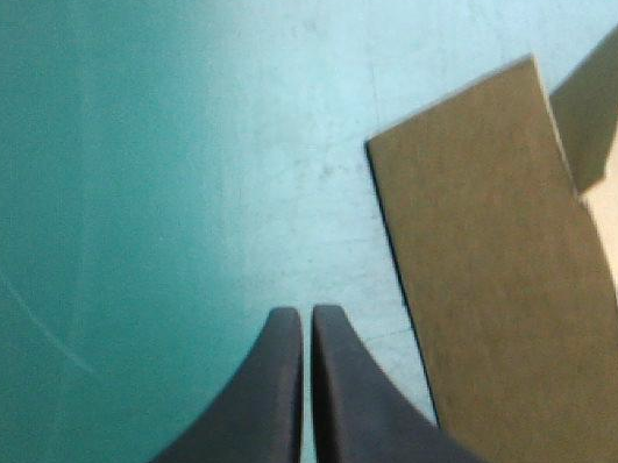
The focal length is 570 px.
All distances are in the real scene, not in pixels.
Say how far the spot at pixel (326, 296) is from the spot at pixel (257, 297).
3.5 centimetres
Please tell me the depth of the spot at pixel (250, 336) as seen from the camera.
29.0 centimetres
What's the distance between the spot at pixel (213, 72) and the spot at pixel (142, 113)?
4.3 centimetres
Please report the distance between the lens and the spot at pixel (257, 297).
29.3 centimetres
Does the spot at pixel (213, 72) lie beyond 52 centimetres of the camera? True or false?
false
Camera-to-spot at pixel (142, 113) range?
29.4 centimetres
